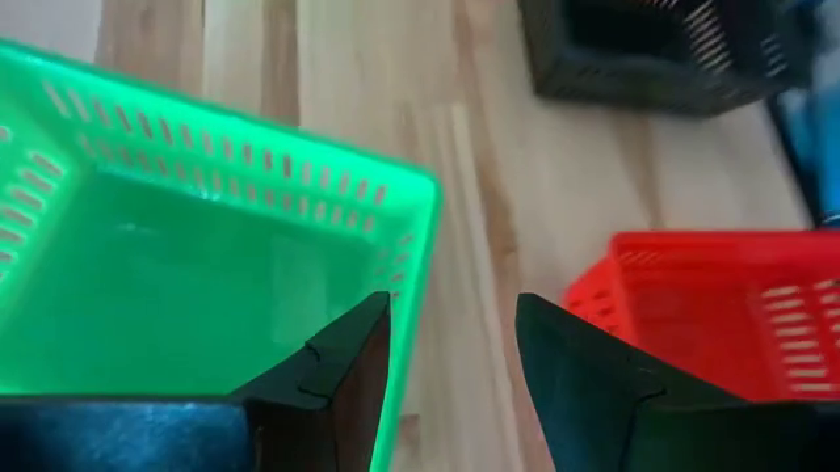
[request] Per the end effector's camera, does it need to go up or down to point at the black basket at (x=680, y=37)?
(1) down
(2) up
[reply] 2
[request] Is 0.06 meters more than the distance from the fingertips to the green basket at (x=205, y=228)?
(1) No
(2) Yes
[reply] 1
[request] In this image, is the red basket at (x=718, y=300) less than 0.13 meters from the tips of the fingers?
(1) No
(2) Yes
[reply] 1
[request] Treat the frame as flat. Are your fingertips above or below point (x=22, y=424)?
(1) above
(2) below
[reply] 1
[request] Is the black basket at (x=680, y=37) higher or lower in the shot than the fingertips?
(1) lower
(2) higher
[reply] 2
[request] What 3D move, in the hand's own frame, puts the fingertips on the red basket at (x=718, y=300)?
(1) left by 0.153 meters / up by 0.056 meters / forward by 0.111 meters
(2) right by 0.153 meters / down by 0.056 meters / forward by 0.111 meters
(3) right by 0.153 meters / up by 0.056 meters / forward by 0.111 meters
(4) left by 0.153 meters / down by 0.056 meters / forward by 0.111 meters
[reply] 2
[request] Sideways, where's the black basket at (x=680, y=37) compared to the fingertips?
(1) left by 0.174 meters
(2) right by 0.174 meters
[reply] 2
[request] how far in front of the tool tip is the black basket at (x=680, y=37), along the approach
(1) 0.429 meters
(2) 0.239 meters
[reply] 2
